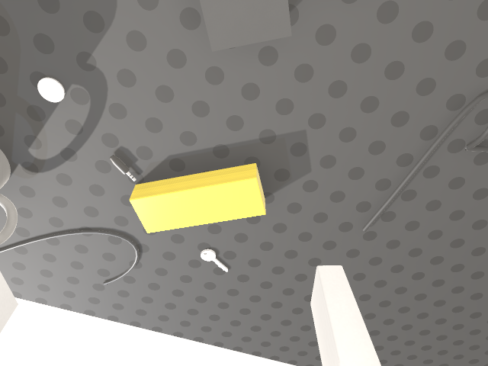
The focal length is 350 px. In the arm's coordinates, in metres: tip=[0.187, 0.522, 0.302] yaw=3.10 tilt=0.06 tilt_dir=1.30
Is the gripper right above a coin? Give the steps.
Coin: pixel (51, 89)
Where the gripper would land: (216, 50)
Gap right in the image ≈ -0.156 m
Gap up in the image ≈ -0.038 m
Image right, in the arm's axes = (cos(yaw), sin(yaw)) = (cos(3.10), sin(3.10)) = (-0.999, 0.042)
Image up, in the arm's axes = (-sin(yaw), cos(yaw)) = (-0.042, -0.999)
Move = gap right × image right + gap up × image up = -0.156 × (-0.999, 0.042) + (-0.038) × (-0.042, -0.999) = (0.157, 0.031) m
Target = tip + move = (0.187, 0.522) + (0.157, 0.031) = (0.344, 0.553) m
Length of the move = √(0.157² + 0.031²) = 0.160 m
Lined up (within 0.02 m)? 0.160 ≥ 0.02, so no
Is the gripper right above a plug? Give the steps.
Plug: pixel (121, 166)
Where the gripper would land: (216, 50)
Gap right in the image ≈ -0.105 m
Gap up in the image ≈ -0.119 m
Image right, in the arm's axes = (cos(yaw), sin(yaw)) = (cos(3.10), sin(3.10)) = (-0.999, 0.042)
Image up, in the arm's axes = (-sin(yaw), cos(yaw)) = (-0.042, -0.999)
Move = gap right × image right + gap up × image up = -0.105 × (-0.999, 0.042) + (-0.119) × (-0.042, -0.999) = (0.110, 0.114) m
Target = tip + move = (0.187, 0.522) + (0.110, 0.114) = (0.297, 0.636) m
Length of the move = √(0.110² + 0.114²) = 0.158 m
Lined up (within 0.02 m)? 0.158 ≥ 0.02, so no
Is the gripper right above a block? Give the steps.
Block: pixel (200, 198)
Where the gripper would land: (216, 50)
Gap right in the image ≈ -0.022 m
Gap up in the image ≈ -0.145 m
Image right, in the arm's axes = (cos(yaw), sin(yaw)) = (cos(3.10), sin(3.10)) = (-0.999, 0.042)
Image up, in the arm's axes = (-sin(yaw), cos(yaw)) = (-0.042, -0.999)
Move = gap right × image right + gap up × image up = -0.022 × (-0.999, 0.042) + (-0.145) × (-0.042, -0.999) = (0.028, 0.144) m
Target = tip + move = (0.187, 0.522) + (0.028, 0.144) = (0.215, 0.666) m
Length of the move = √(0.028² + 0.144²) = 0.147 m
Lined up (within 0.02 m)? 0.147 ≥ 0.02, so no
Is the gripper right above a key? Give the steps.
Key: pixel (212, 257)
Where the gripper would land: (216, 50)
Gap right in the image ≈ -0.017 m
Gap up in the image ≈ -0.267 m
Image right, in the arm's axes = (cos(yaw), sin(yaw)) = (cos(3.10), sin(3.10)) = (-0.999, 0.042)
Image up, in the arm's axes = (-sin(yaw), cos(yaw)) = (-0.042, -0.999)
Move = gap right × image right + gap up × image up = -0.017 × (-0.999, 0.042) + (-0.267) × (-0.042, -0.999) = (0.028, 0.266) m
Target = tip + move = (0.187, 0.522) + (0.028, 0.266) = (0.215, 0.788) m
Length of the move = √(0.028² + 0.266²) = 0.267 m
Lined up (within 0.02 m)? 0.267 ≥ 0.02, so no
